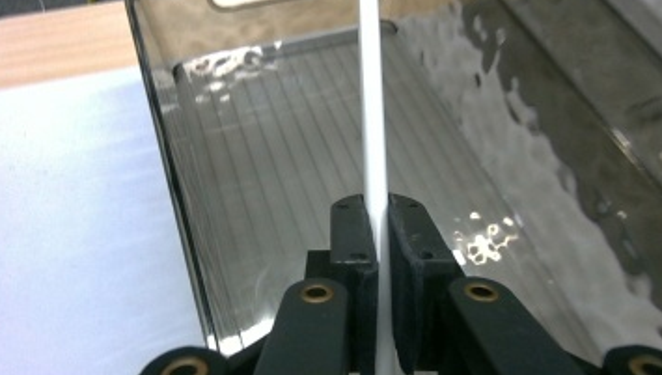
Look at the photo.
the point at x=32, y=290 depth value ... 7 inches
the point at x=105, y=217 range from camera ... 8 inches
the point at x=457, y=221 vs the point at x=159, y=97 nearer ... the point at x=159, y=97
the point at x=8, y=347 distance from viewpoint ... 7 inches
camera depth of the point at x=198, y=77 ... 10 inches
the point at x=414, y=187 camera depth ... 8 inches
